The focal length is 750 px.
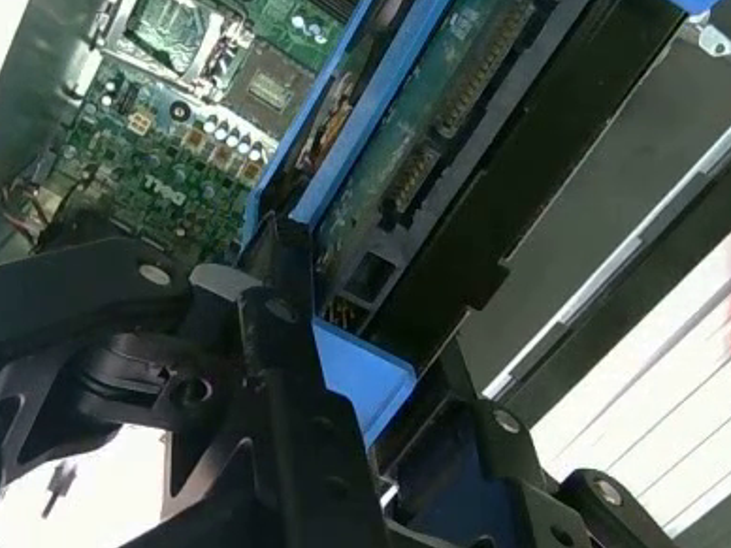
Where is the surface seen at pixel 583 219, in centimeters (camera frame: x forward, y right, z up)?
(38.7, 10.8, 2.7)

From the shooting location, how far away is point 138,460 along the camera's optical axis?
0.560 metres

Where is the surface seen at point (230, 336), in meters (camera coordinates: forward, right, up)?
(0.115, -0.021, -0.010)

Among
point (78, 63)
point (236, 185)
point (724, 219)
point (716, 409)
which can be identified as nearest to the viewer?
point (724, 219)

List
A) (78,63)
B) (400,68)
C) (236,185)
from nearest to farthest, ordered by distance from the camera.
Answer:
(400,68) < (78,63) < (236,185)

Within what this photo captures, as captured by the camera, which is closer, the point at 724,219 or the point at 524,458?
the point at 524,458

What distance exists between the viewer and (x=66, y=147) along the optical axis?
0.428 metres

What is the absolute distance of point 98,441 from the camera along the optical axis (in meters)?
0.101

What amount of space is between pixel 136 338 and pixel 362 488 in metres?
0.039

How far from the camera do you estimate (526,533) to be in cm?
9.0

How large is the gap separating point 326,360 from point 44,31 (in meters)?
0.248

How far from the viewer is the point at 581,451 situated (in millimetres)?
564

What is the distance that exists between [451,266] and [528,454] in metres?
0.033

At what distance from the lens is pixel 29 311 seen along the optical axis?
0.085 m

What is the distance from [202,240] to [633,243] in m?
0.257

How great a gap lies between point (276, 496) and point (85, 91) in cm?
38.8

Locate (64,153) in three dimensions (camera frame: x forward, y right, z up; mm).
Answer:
(429, -175, 70)

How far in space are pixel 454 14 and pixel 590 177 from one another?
0.288 m

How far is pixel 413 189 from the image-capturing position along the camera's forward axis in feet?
0.413

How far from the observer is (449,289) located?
5.05 inches

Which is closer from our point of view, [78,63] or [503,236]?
[503,236]

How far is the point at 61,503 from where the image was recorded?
1.772 ft
